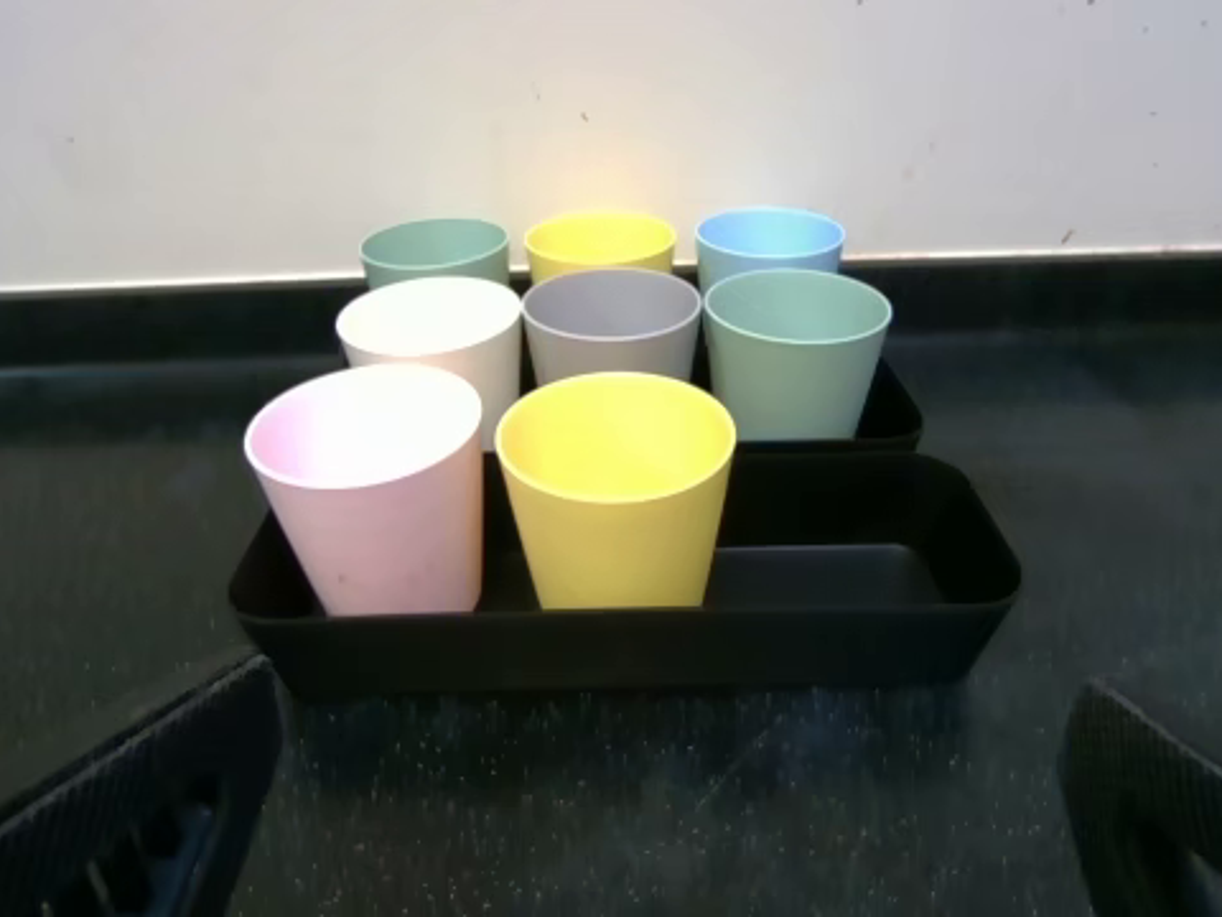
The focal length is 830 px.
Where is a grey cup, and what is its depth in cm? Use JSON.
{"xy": [612, 317], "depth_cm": 37.1}
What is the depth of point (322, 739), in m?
0.28
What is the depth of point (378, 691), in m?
0.29
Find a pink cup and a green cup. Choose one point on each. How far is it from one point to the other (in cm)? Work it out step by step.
Pink cup: at (365, 436), depth ≈ 29.7 cm
Green cup: at (793, 319), depth ≈ 36.2 cm
Offset across the image ≈ 17.5 cm
Depth offset = 36.2 - 29.7 = 6.5 cm
Total distance = √(offset across the image² + depth offset²) = √(17.5² + 6.5²) = 18.7 cm
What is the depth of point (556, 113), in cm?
43.7
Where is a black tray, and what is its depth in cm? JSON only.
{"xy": [894, 526], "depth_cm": 33.7}
